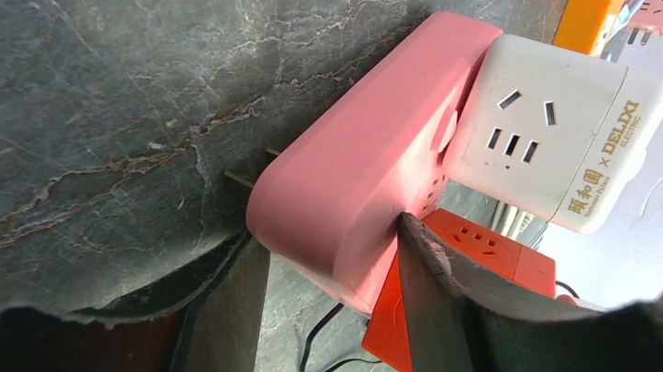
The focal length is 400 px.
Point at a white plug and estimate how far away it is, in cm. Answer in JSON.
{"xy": [563, 112], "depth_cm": 13.1}
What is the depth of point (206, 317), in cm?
7.3
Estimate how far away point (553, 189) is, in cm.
13.5
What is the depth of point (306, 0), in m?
0.125
